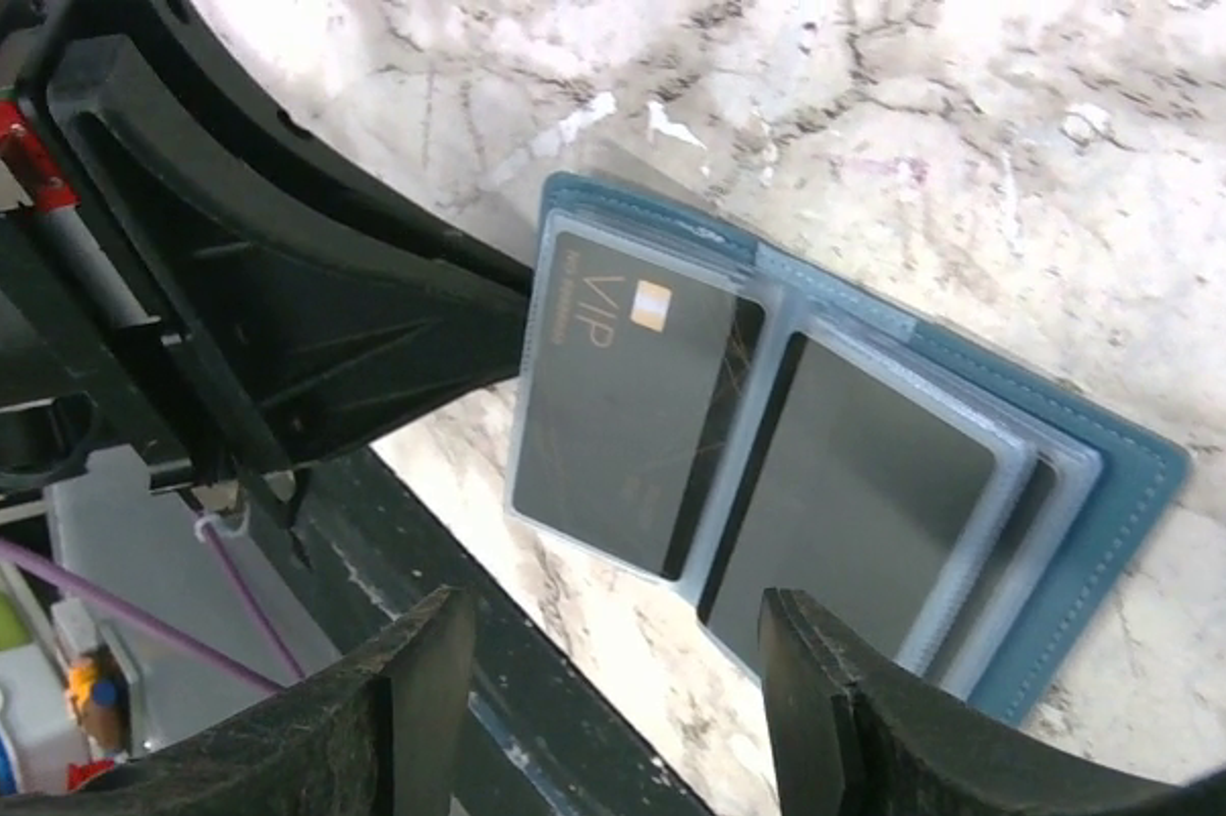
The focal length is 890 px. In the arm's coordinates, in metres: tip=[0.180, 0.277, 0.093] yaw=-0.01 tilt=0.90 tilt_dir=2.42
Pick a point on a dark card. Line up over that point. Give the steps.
Dark card: pixel (864, 483)
Where the gripper would land: (831, 503)
Gap right in the image ≈ 0.008 m
Gap up in the image ≈ 0.006 m
Image right, in the arm's axes = (cos(yaw), sin(yaw)) = (cos(-0.01), sin(-0.01)) = (1.000, -0.010)
Image up, in the arm's axes = (-sin(yaw), cos(yaw)) = (0.010, 1.000)
Move = gap right × image right + gap up × image up = 0.008 × (1.000, -0.010) + 0.006 × (0.010, 1.000) = (0.008, 0.006) m
New position = tip + move = (0.180, 0.277) + (0.008, 0.006) = (0.188, 0.283) m
Length of the move = √(0.008² + 0.006²) = 0.010 m
Lined up already (within 0.02 m)? 0.010 < 0.02, so yes
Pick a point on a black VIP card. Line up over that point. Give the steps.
Black VIP card: pixel (648, 336)
Where the gripper would land: (831, 503)
Gap right in the image ≈ -0.053 m
Gap up in the image ≈ 0.030 m
Image right, in the arm's axes = (cos(yaw), sin(yaw)) = (cos(-0.01), sin(-0.01)) = (1.000, -0.010)
Image up, in the arm's axes = (-sin(yaw), cos(yaw)) = (0.010, 1.000)
Move = gap right × image right + gap up × image up = -0.053 × (1.000, -0.010) + 0.030 × (0.010, 1.000) = (-0.053, 0.031) m
New position = tip + move = (0.180, 0.277) + (-0.053, 0.031) = (0.127, 0.308) m
Length of the move = √((-0.053)² + 0.031²) = 0.061 m
Lined up already (within 0.02 m)? 0.061 ≥ 0.02, so no
